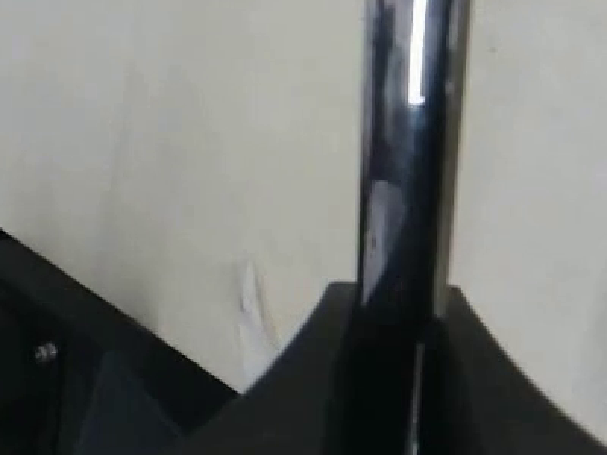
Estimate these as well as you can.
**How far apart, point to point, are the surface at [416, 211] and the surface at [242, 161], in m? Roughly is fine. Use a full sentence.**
In the real scene, the surface at [416, 211] and the surface at [242, 161] are separated by 0.20 m, point to point.

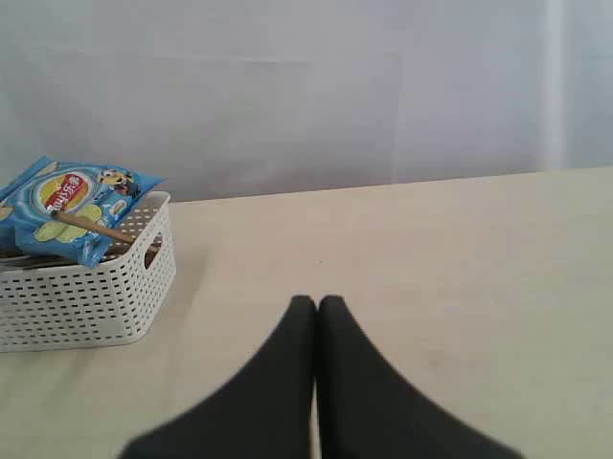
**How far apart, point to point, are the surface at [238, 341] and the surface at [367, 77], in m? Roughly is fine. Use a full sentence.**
In the real scene, the surface at [238, 341] and the surface at [367, 77] are separated by 0.49 m, point to point.

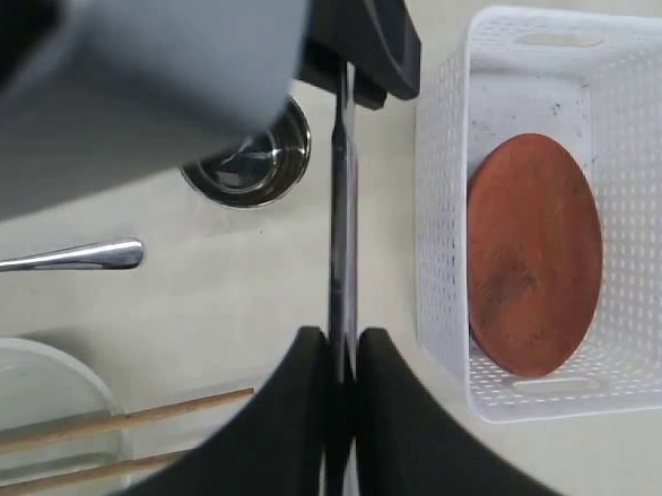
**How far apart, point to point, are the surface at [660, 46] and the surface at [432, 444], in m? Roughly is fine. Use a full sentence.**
In the real scene, the surface at [660, 46] and the surface at [432, 444] are separated by 0.33 m, point to point.

